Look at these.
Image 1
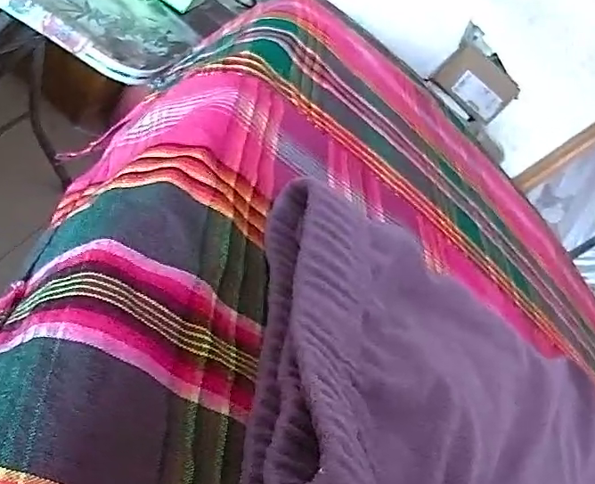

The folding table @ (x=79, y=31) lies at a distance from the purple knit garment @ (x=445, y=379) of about 45.5 centimeters.
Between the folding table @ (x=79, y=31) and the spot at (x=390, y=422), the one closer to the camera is the spot at (x=390, y=422).
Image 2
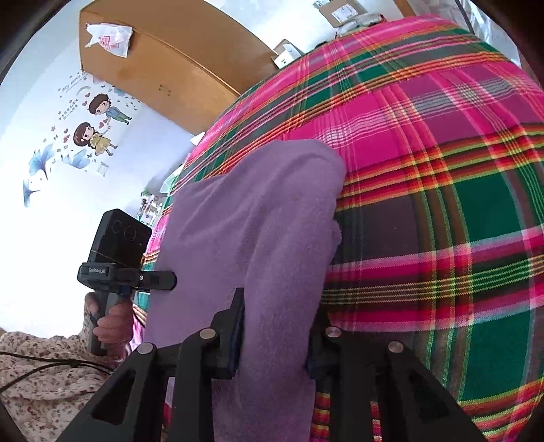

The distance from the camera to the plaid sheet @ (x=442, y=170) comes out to 8.8 centimeters.
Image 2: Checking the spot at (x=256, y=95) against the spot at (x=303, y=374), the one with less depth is the spot at (x=303, y=374).
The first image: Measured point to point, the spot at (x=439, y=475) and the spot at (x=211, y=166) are 14.0 centimeters apart.
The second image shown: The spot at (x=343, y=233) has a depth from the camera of 12.5 centimeters.
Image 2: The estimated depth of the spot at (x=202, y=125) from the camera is 140.5 centimeters.
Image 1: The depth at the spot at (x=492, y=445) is 21.1 centimeters.
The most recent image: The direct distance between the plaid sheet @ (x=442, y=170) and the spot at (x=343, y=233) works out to 7.7 centimeters.
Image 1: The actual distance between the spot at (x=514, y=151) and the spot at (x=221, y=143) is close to 152.8 centimeters.
